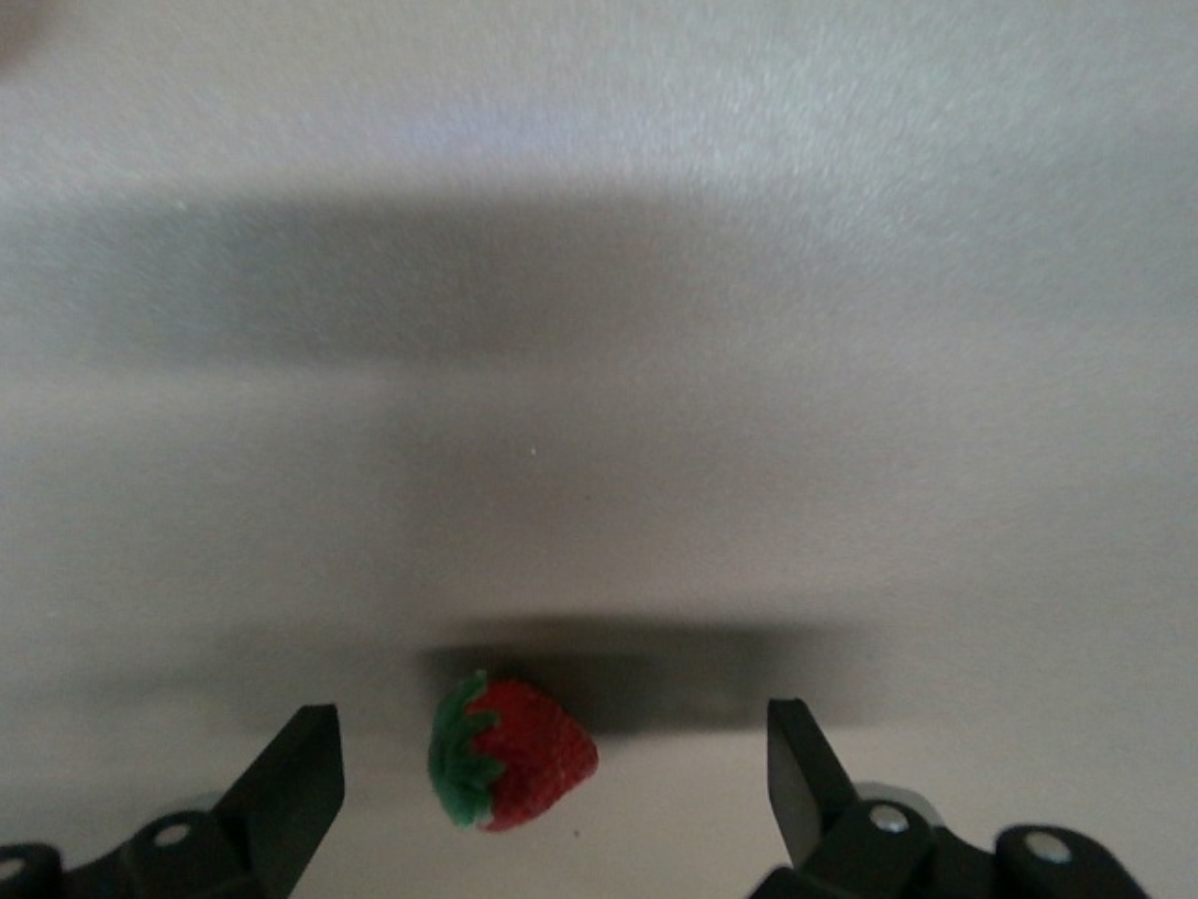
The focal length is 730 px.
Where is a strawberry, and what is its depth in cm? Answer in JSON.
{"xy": [510, 753], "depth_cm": 14.7}
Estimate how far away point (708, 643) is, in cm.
15.7
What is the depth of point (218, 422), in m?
0.14
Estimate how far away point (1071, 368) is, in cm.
13.6
